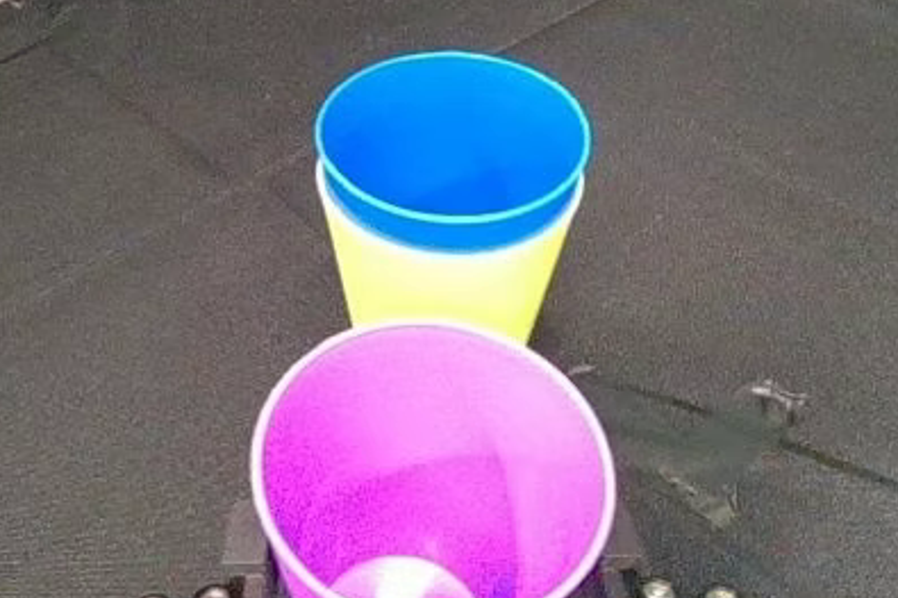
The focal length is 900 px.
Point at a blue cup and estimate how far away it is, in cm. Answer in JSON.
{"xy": [455, 153], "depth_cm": 24.4}
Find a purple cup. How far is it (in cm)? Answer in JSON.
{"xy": [435, 467], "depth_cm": 18.9}
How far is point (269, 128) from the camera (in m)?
0.364
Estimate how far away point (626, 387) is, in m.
0.270
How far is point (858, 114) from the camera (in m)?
0.366
